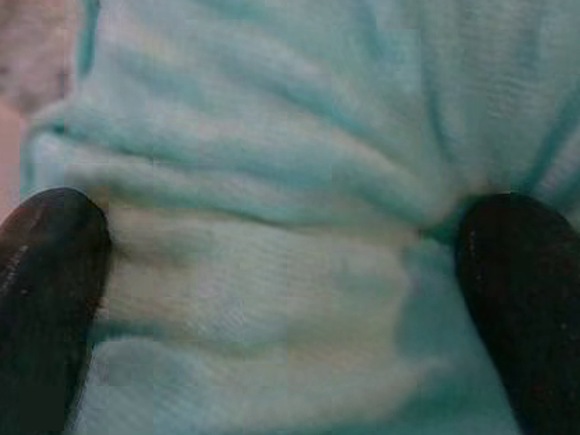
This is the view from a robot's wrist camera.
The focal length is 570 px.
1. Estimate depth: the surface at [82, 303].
8.4 cm
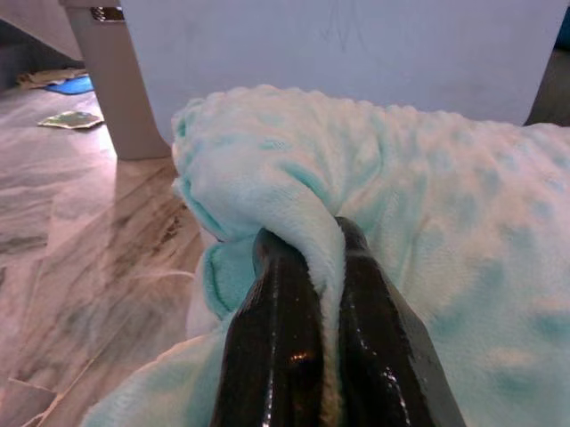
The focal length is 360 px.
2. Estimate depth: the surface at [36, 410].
60.7 cm
